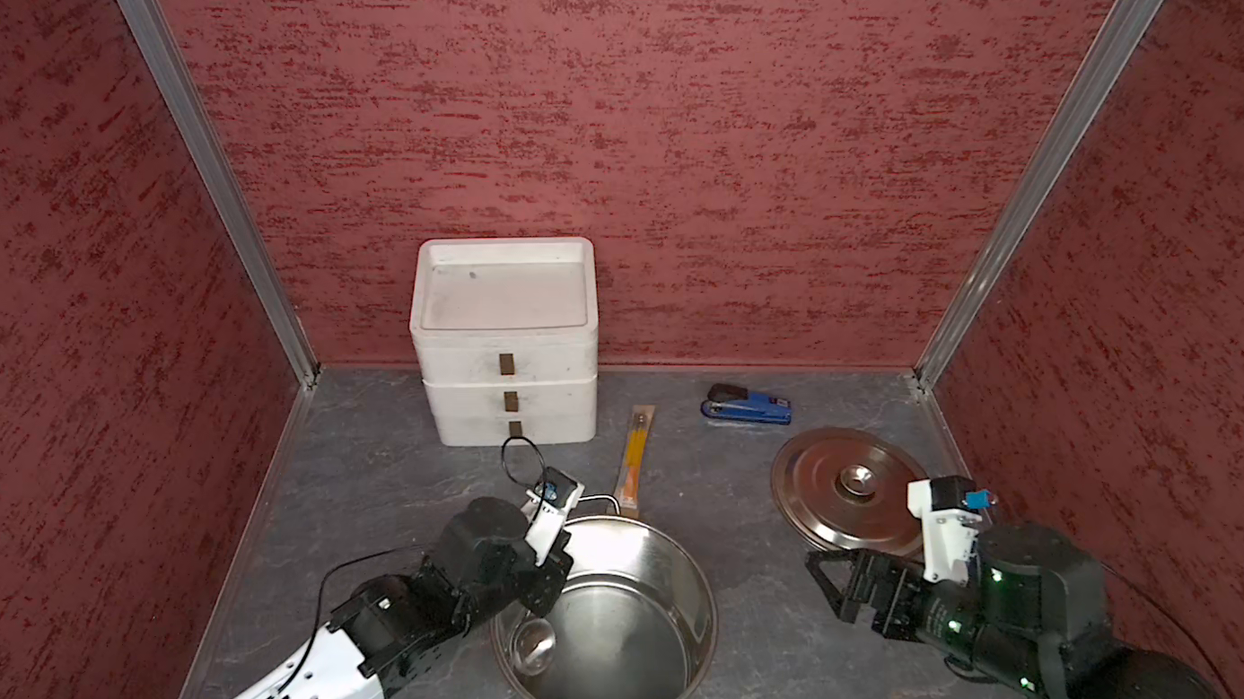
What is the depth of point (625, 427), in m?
1.14
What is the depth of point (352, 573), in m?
0.97
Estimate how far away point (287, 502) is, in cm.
104.4
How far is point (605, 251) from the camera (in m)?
1.05
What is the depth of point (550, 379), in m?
0.99
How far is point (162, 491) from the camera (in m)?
0.85
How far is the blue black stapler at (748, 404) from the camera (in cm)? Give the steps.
Edge pixels: (705, 400), (792, 407)
True size ≈ 15.1 cm
Size in the image = √((792 − 705)² + (407 − 400)²) = 87 px
Focal length ≈ 650 px
Depth = focal length × true size ÷ size in the image = 650 × 15.1 ÷ 87 = 112.8 cm
